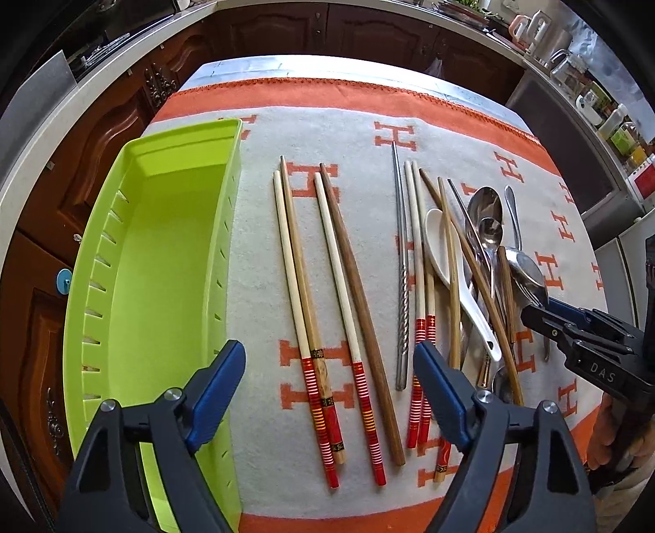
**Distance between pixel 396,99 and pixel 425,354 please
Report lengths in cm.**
Measured point to point, pixel 396,99 and pixel 425,354 are 31.6 centimeters apart.

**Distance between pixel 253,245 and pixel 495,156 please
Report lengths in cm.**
Measured point to point, pixel 253,245 and pixel 495,156 are 31.8 centimeters apart.

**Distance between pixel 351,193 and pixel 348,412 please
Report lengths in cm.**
Measured point to point, pixel 351,193 and pixel 348,412 are 16.3 centimeters apart.

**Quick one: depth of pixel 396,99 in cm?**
From the lens, pixel 396,99 is about 26.1 centimeters away.

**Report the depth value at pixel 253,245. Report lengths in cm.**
Seen from the camera, pixel 253,245 lies at a depth of 17.4 centimeters.

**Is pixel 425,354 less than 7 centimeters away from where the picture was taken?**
no

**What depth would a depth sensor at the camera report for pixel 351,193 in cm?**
The estimated depth of pixel 351,193 from the camera is 19.8 centimeters.

